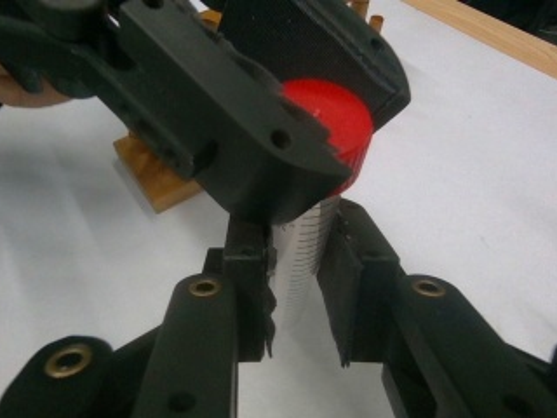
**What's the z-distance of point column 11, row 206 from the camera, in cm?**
24.8 cm

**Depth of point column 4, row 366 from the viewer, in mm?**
187 mm

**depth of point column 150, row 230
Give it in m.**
0.243 m

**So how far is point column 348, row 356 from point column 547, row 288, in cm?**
20.6 cm

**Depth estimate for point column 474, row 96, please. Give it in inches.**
13.3 in

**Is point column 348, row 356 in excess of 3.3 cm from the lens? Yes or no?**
yes

